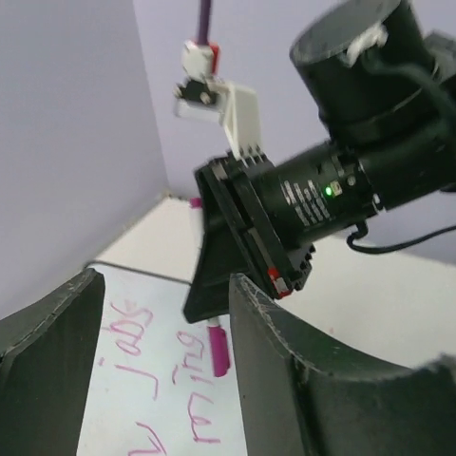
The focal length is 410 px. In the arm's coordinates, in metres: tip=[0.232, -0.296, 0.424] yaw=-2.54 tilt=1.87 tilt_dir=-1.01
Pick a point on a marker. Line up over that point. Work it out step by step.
Marker: pixel (217, 334)
Spot straight below the gripper: below the image
Gap right in the image ≈ 0.013 m
Gap up in the image ≈ 0.120 m
Image right, in the arm's axes = (cos(yaw), sin(yaw)) = (cos(-2.54), sin(-2.54)) = (-0.824, -0.566)
Image up, in the arm's axes = (-sin(yaw), cos(yaw)) = (0.566, -0.824)
Move = gap right · image right + gap up · image up = 0.013 · (-0.824, -0.566) + 0.120 · (0.566, -0.824) = (0.057, -0.106) m
New position = tip + move = (0.232, -0.296) + (0.057, -0.106) = (0.289, -0.402) m
Distance to move = √(0.057² + (-0.106)²) = 0.120 m
Already lined up (within 0.02 m)? 0.120 ≥ 0.02, so no
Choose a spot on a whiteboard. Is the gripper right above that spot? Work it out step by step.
Whiteboard: pixel (161, 408)
Spot straight below the gripper: below the image
Gap right in the image ≈ -0.052 m
Gap up in the image ≈ 0.128 m
Image right, in the arm's axes = (cos(yaw), sin(yaw)) = (cos(-2.54), sin(-2.54)) = (-0.824, -0.566)
Image up, in the arm's axes = (-sin(yaw), cos(yaw)) = (0.566, -0.824)
Move = gap right · image right + gap up · image up = -0.052 · (-0.824, -0.566) + 0.128 · (0.566, -0.824) = (0.115, -0.076) m
New position = tip + move = (0.232, -0.296) + (0.115, -0.076) = (0.347, -0.372) m
Distance to move = √(0.115² + (-0.076)²) = 0.138 m
Lined up (within 0.02 m)? 0.138 ≥ 0.02, so no
